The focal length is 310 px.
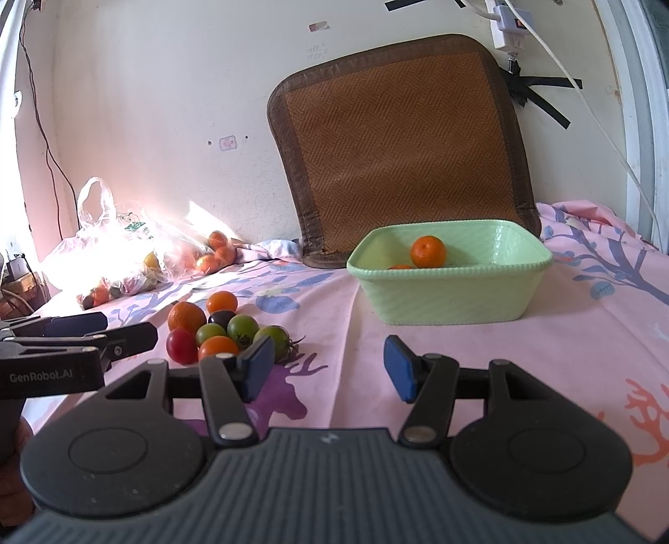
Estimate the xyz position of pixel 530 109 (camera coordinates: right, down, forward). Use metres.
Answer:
(0.332, -0.262, 0.382)

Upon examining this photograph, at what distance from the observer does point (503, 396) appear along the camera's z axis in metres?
0.063

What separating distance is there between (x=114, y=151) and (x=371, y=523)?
78.6 cm

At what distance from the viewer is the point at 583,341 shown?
0.559 feet

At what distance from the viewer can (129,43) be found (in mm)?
452

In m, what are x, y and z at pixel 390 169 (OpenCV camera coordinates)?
(0.096, -0.152, 0.454)

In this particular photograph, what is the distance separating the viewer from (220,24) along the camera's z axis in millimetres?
423

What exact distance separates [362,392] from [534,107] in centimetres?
50.5

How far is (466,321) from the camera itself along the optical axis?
0.230 m

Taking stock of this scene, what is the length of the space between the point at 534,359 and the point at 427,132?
1.202 feet

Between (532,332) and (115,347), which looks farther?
(532,332)

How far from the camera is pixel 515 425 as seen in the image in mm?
51

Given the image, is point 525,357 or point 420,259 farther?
point 420,259

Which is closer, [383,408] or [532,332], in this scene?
[383,408]

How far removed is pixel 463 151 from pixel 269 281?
343mm

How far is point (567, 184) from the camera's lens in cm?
40.9

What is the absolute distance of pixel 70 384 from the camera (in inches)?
3.98
